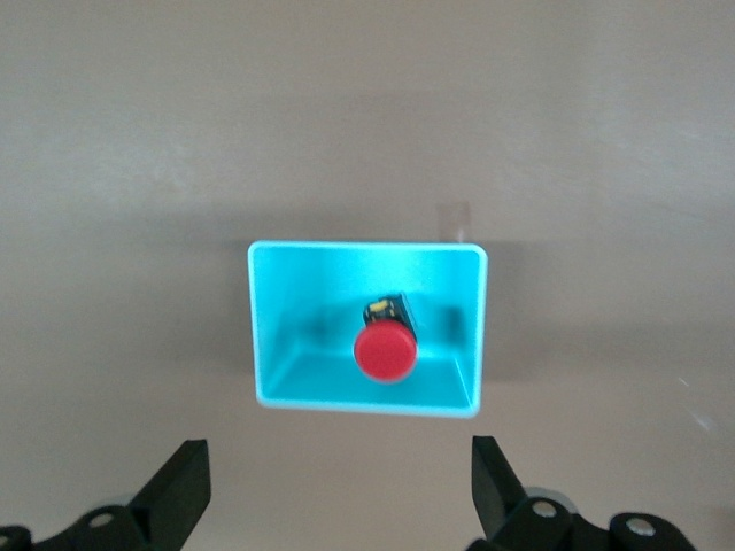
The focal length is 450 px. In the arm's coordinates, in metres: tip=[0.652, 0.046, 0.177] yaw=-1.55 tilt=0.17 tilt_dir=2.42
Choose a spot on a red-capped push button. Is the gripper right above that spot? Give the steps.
Red-capped push button: pixel (383, 351)
Going straight down, the gripper lands at: (374, 346)
Error right in the image ≈ 0.005 m
Error up in the image ≈ -0.003 m
Image right, in the arm's axes = (cos(yaw), sin(yaw)) = (cos(-1.55), sin(-1.55)) = (0.021, -1.000)
Image up, in the arm's axes = (-sin(yaw), cos(yaw)) = (1.000, 0.021)
Move = error right × image right + error up × image up = 0.005 × (0.021, -1.000) + (-0.003) × (1.000, 0.021) = (-0.003, -0.005) m
Target = tip + move = (0.652, 0.046) + (-0.003, -0.005) = (0.649, 0.041) m
Length of the move = √((-0.003)² + (-0.005)²) = 0.006 m
Lined up (within 0.02 m)? 0.006 < 0.02, so yes
